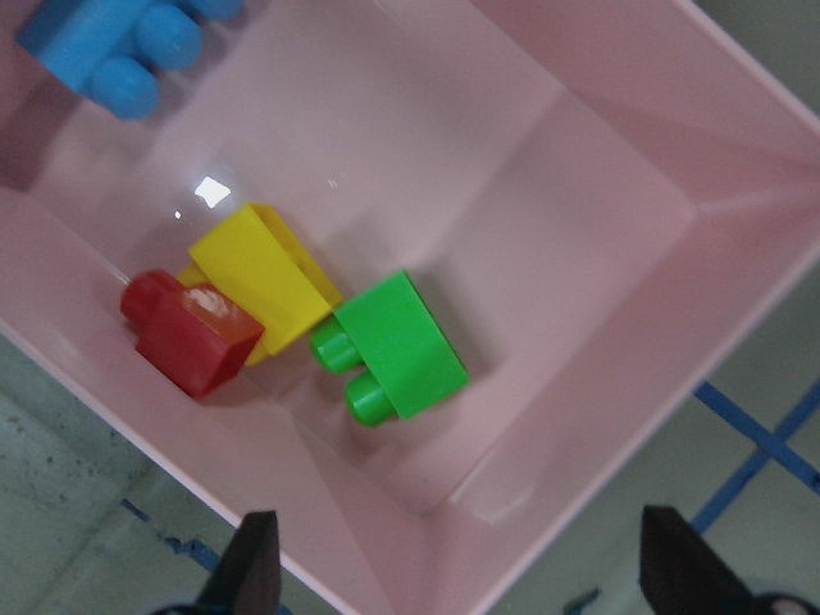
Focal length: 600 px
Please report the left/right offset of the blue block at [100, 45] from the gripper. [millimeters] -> About 157 millimeters left.
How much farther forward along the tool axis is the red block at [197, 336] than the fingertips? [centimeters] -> It's 10.2 centimeters.
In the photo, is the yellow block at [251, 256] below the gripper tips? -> No.
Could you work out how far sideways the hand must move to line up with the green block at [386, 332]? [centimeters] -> 2.5 centimeters left, approximately.
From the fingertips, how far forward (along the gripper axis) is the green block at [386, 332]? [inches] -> 4.8 inches forward.
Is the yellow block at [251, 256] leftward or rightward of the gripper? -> Looks like left.
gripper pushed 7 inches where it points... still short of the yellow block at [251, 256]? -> no
